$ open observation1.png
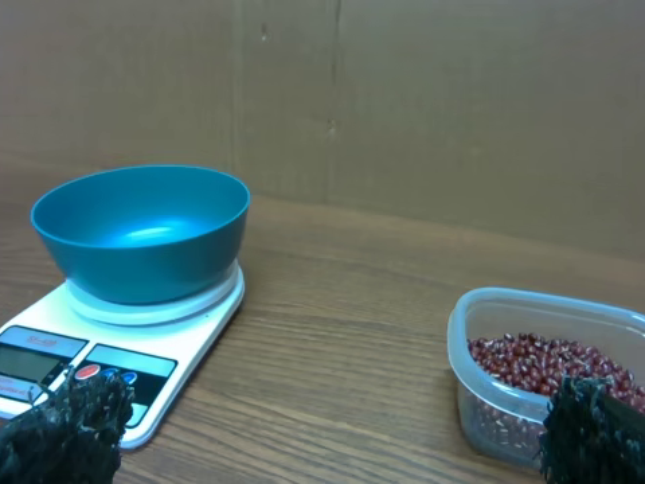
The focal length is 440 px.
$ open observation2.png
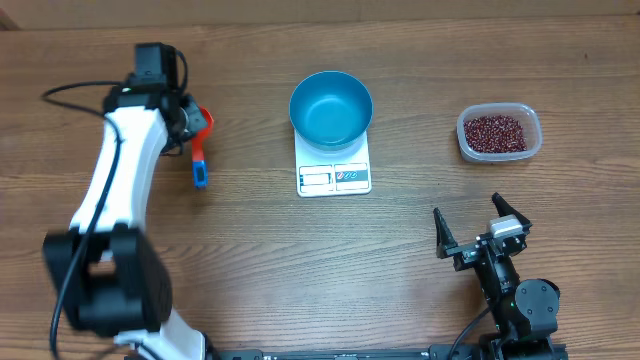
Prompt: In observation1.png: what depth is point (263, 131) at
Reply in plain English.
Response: Looks like 62.3 cm.

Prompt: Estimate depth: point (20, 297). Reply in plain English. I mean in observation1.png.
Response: I'd estimate 41.4 cm.

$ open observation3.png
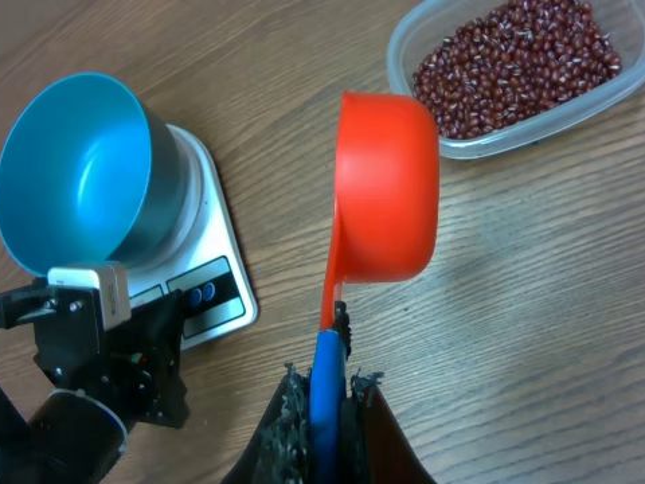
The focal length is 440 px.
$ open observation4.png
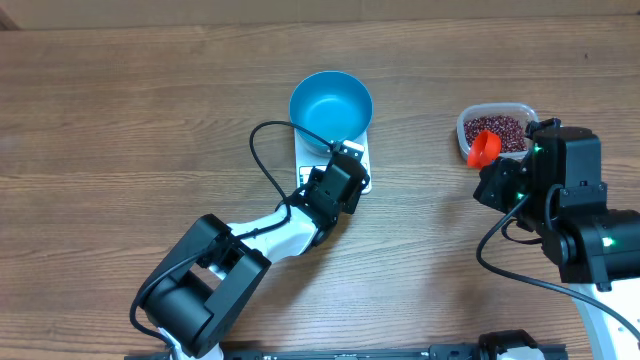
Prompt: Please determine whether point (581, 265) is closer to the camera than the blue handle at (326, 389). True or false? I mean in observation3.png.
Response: false

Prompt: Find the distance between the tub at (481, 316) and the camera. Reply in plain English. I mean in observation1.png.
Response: The camera is 32.3 cm from the tub at (481, 316).

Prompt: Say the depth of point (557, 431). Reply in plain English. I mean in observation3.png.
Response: 29.3 cm.

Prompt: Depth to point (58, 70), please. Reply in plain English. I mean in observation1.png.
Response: Estimated at 67.4 cm.

